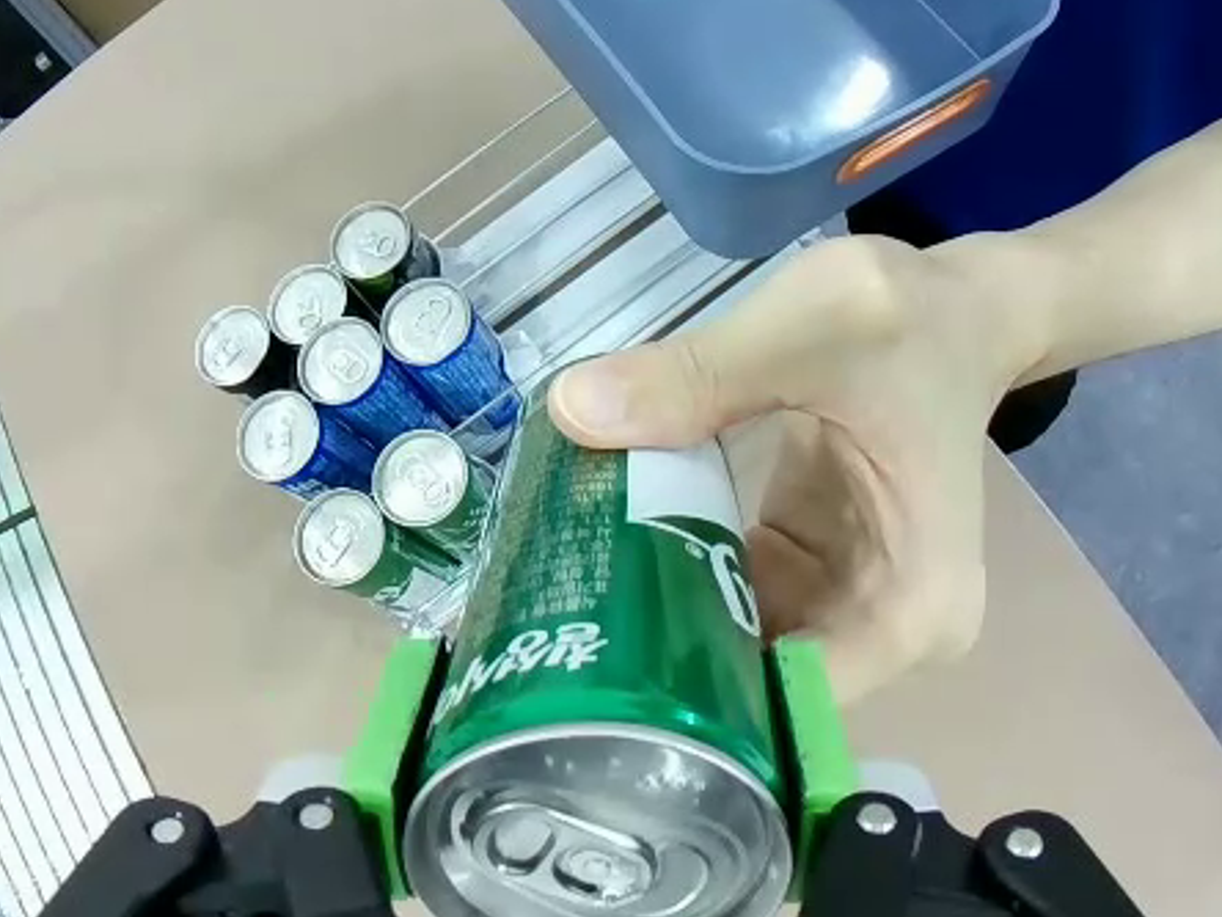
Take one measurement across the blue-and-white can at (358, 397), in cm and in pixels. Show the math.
True size ~ 4.2 cm
Endpoints: (336, 414), (397, 368)
Size in the image = sqrt((397 - 336)**2 + (414 - 368)**2) = 76 px
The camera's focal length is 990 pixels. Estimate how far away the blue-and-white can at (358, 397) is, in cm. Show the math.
Distance = focal length * true size / size in the image = 990 * 4.2 / 76 = 54.7 cm
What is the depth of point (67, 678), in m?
0.802
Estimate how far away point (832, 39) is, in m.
0.467
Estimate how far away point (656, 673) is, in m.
0.119
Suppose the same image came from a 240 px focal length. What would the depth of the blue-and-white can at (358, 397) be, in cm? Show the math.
Distance = focal length * true size / size in the image = 240 * 4.2 / 76 = 13.3 cm
